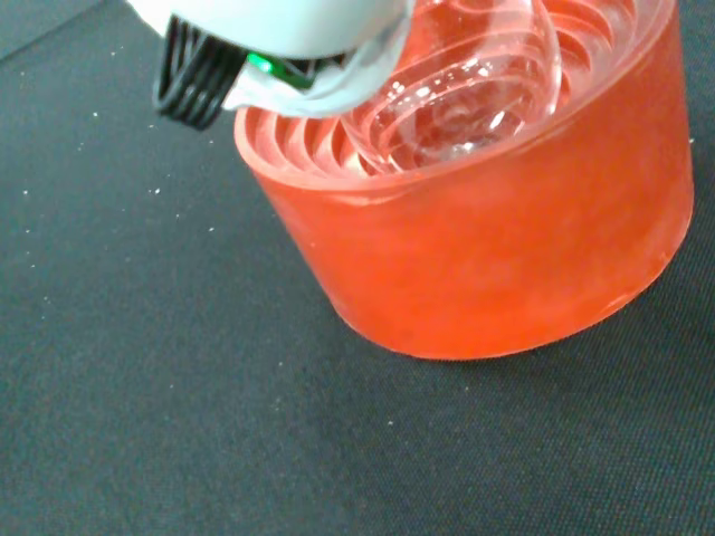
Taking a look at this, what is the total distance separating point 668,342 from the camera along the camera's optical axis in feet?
0.434

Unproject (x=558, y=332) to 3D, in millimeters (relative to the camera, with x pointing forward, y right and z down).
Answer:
(137, 39, 13)

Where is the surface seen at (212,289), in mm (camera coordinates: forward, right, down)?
(197, -43, 6)

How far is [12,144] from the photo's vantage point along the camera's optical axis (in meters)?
0.329

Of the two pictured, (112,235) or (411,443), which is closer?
(411,443)

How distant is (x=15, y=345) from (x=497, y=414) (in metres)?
0.156

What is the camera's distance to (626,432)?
0.124 meters

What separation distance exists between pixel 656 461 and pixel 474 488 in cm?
3.2

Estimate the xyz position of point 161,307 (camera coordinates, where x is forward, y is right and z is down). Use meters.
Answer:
(0.200, -0.058, 0.011)

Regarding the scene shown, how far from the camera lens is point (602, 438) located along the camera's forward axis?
0.124m

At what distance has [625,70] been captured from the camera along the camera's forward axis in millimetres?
111

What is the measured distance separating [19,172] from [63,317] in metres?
0.121

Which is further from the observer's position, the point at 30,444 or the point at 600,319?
the point at 30,444

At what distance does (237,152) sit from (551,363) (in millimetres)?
149

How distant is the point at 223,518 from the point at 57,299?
0.114 m

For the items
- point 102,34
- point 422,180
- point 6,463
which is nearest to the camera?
point 422,180

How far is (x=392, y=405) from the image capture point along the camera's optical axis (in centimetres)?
14.6

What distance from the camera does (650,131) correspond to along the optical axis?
12.1 centimetres

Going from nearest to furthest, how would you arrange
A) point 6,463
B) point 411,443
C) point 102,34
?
1. point 411,443
2. point 6,463
3. point 102,34

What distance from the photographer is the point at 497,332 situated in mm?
136

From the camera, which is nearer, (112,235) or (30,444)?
(30,444)

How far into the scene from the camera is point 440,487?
129 millimetres

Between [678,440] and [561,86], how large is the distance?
75mm
